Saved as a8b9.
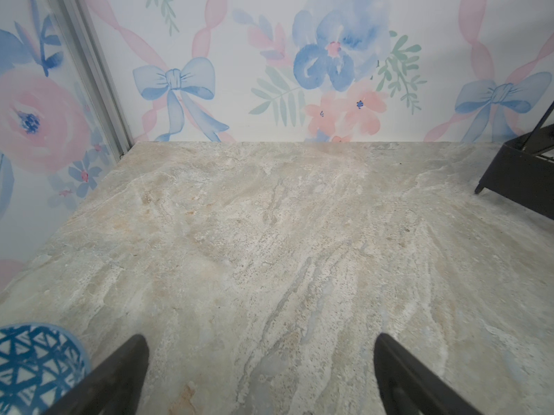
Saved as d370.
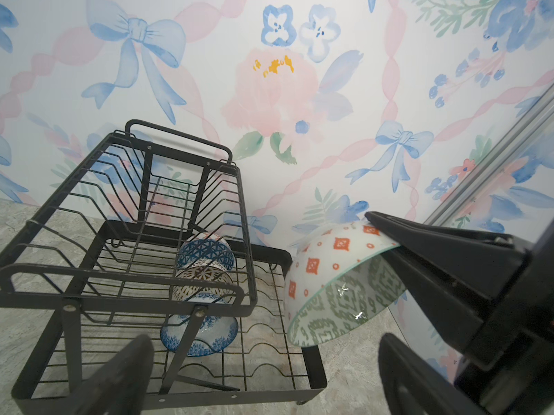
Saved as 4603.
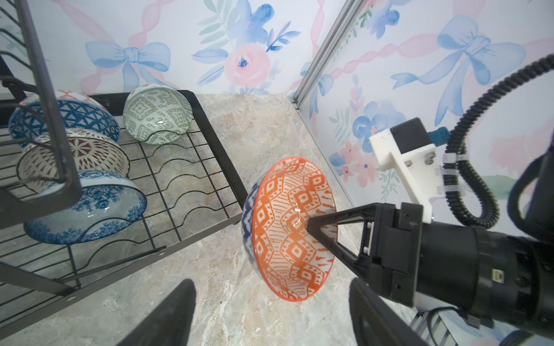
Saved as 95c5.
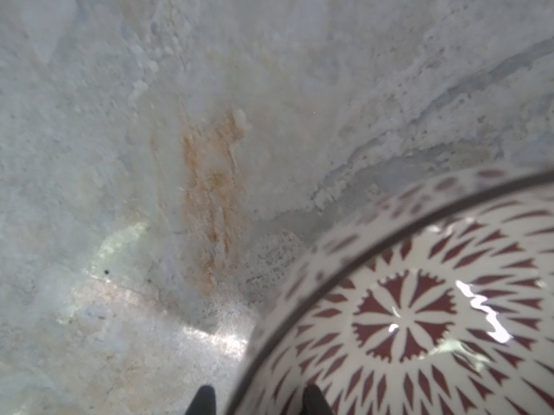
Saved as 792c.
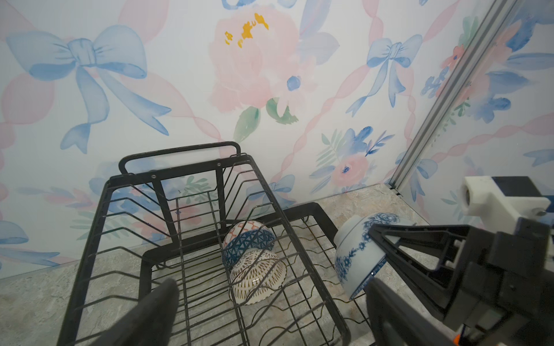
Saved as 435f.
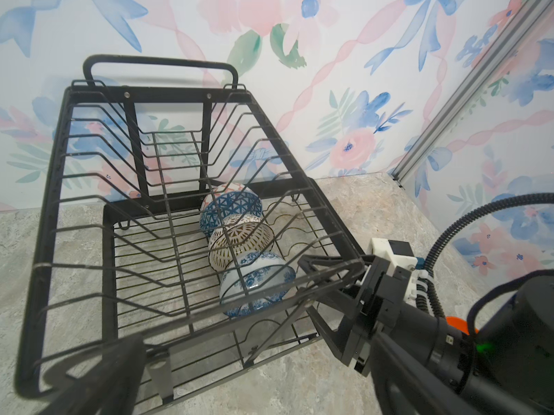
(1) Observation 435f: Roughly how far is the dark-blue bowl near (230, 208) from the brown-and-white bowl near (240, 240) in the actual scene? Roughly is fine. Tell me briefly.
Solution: They're about 6 cm apart.
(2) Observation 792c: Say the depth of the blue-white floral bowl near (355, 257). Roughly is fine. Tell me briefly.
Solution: It's roughly 21 cm from the lens.
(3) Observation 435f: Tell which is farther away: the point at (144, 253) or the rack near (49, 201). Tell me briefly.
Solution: The point at (144, 253).
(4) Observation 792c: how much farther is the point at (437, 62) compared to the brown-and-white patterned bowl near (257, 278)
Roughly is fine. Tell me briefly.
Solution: 14 cm behind.
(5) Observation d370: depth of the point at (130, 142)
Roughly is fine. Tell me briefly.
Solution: Depth: 36 cm.
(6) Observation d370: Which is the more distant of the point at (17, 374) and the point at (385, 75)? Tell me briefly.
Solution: That's the point at (385, 75).
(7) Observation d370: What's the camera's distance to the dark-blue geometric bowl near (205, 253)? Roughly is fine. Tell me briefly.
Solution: Roughly 42 cm from the viewpoint.
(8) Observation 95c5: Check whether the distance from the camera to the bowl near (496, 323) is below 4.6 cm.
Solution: no
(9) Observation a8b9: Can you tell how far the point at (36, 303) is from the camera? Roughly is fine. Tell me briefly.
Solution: Approximately 19 cm.
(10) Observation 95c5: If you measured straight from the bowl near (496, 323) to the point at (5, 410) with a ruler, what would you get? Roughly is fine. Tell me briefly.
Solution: The distance is about 17 cm.
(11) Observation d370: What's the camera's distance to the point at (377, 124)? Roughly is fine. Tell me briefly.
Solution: Estimated at 53 cm.
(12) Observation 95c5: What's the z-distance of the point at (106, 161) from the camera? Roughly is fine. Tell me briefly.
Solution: Roughly 9 cm from the viewpoint.
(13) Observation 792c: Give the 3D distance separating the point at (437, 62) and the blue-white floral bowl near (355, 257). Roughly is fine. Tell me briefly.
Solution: Straight line: 55 cm.
